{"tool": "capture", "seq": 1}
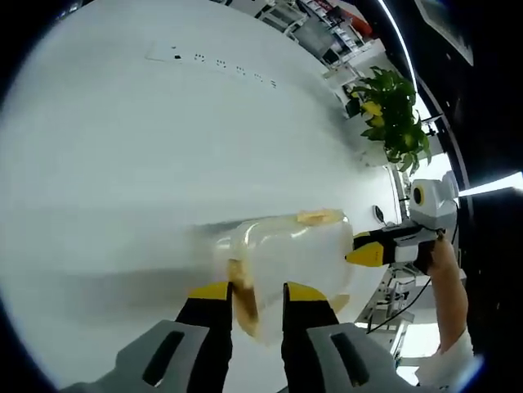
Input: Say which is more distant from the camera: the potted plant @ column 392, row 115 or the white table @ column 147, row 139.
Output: The potted plant
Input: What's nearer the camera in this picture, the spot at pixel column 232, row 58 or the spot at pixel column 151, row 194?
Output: The spot at pixel column 151, row 194
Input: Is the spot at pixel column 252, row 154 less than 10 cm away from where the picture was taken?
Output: No
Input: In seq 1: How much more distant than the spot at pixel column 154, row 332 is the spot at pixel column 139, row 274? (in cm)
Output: About 7.6 cm
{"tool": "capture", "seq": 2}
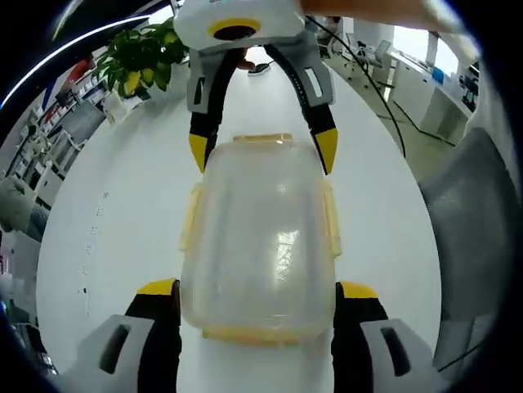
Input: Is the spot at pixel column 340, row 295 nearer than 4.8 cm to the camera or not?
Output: No
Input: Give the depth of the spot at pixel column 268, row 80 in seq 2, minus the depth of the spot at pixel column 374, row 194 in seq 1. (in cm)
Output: -13.1 cm
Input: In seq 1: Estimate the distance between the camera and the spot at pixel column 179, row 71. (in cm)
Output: About 18.2 cm
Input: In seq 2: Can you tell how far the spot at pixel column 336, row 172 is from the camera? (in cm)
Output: About 22.6 cm
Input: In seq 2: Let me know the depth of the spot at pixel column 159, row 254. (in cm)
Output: About 19.8 cm
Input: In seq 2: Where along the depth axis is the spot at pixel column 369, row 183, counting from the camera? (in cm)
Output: About 21.0 cm
